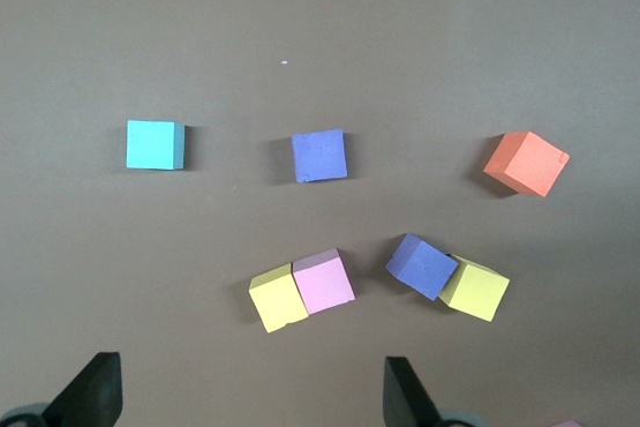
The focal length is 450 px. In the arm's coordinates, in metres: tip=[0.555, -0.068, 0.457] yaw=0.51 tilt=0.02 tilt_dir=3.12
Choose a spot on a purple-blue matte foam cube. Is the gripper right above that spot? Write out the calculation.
Purple-blue matte foam cube: at (418, 263)
Going straight down, the gripper lands at: (279, 228)
Gap right in the image ~ 0.176 m
Gap up in the image ~ -0.041 m
Image right, in the arm's axes = (cos(yaw), sin(yaw)) = (cos(0.51), sin(0.51)) = (0.873, 0.488)
Image up, in the arm's axes = (-sin(yaw), cos(yaw)) = (-0.488, 0.873)
Move = gap right * image right + gap up * image up = 0.176 * (0.873, 0.488) + (-0.041) * (-0.488, 0.873) = (0.174, 0.050) m
New position = tip + move = (0.555, -0.068) + (0.174, 0.050) = (0.729, -0.018) m
Length of the move = sqrt(0.174**2 + 0.050**2) = 0.181 m
Lined up (within 0.02 m)? 0.181 >= 0.02, so no
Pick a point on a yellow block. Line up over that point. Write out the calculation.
Yellow block: at (273, 291)
Going straight down, the gripper lands at: (279, 228)
Gap right in the image ~ -0.008 m
Gap up in the image ~ -0.074 m
Image right, in the arm's axes = (cos(yaw), sin(yaw)) = (cos(0.51), sin(0.51)) = (0.873, 0.488)
Image up, in the arm's axes = (-sin(yaw), cos(yaw)) = (-0.488, 0.873)
Move = gap right * image right + gap up * image up = -0.008 * (0.873, 0.488) + (-0.074) * (-0.488, 0.873) = (0.029, -0.069) m
New position = tip + move = (0.555, -0.068) + (0.029, -0.069) = (0.584, -0.137) m
Length of the move = sqrt(0.029**2 + (-0.069)**2) = 0.075 m
Lined up before moving (within 0.02 m)? 0.075 >= 0.02, so no
